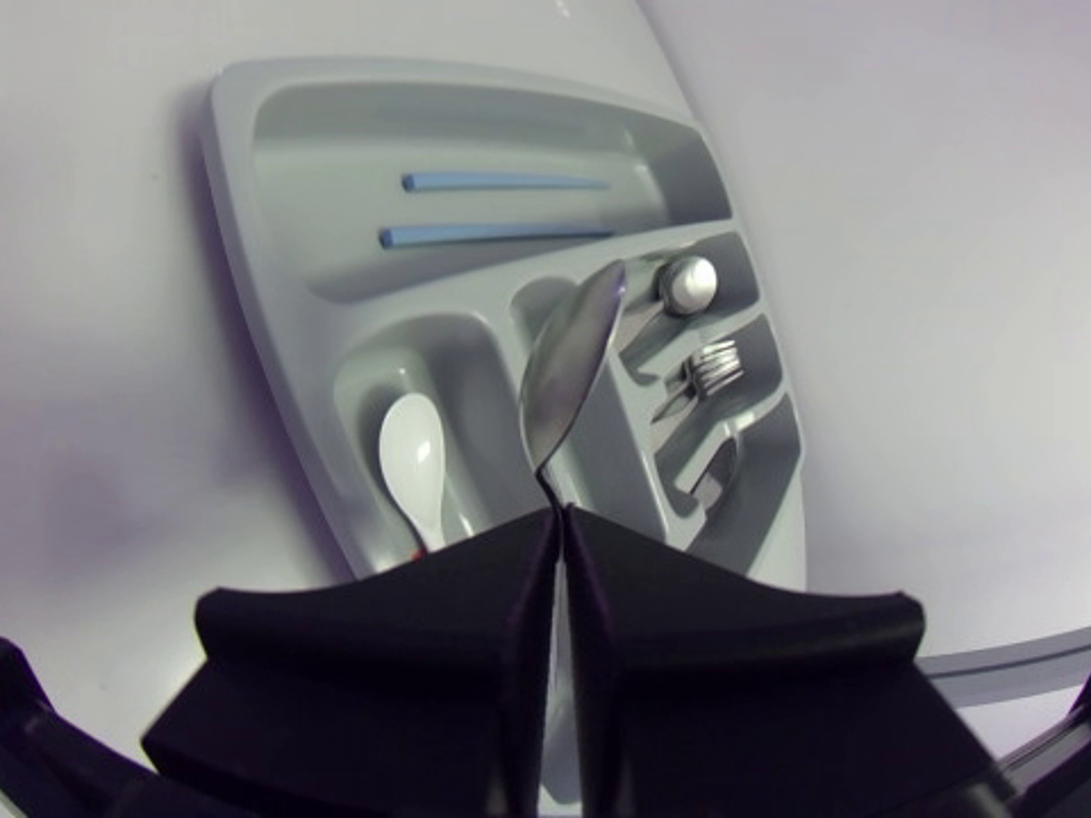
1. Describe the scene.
A black gripper holds a metal spoon above a grey cutlery tray on a pale surface. The tray's compartments hold two blue sticks that look like chopsticks, a white spoon, and metal cutlery including spoons and forks.
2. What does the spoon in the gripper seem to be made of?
It seems to be made of shiny metal.
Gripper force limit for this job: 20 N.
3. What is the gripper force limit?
It is 20 N.
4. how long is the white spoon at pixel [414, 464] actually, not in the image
44 mm.
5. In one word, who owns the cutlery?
Unknown
